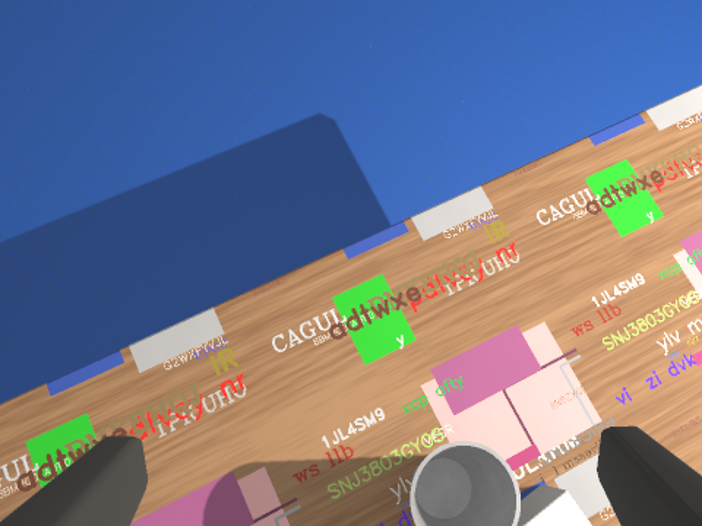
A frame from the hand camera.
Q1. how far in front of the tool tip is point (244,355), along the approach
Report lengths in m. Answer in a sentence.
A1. Measured along the approach axis, the fingertips are short of point (244,355) by 0.36m.

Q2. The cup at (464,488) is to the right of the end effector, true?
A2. Yes.

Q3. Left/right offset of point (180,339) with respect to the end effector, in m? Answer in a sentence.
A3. The off-center distance of point (180,339) from the gripper centerline is 0.16m left.

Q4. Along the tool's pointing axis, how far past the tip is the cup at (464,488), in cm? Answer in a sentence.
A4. The fingertips would draw even with the cup at (464,488) after a forward move of 30cm.

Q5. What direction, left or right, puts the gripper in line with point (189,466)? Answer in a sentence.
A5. The lateral correction needed for point (189,466) is to the left.

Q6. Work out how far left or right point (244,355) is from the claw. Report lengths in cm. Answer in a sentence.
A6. The left-right offset of point (244,355) with respect to the end effector is 11cm left.

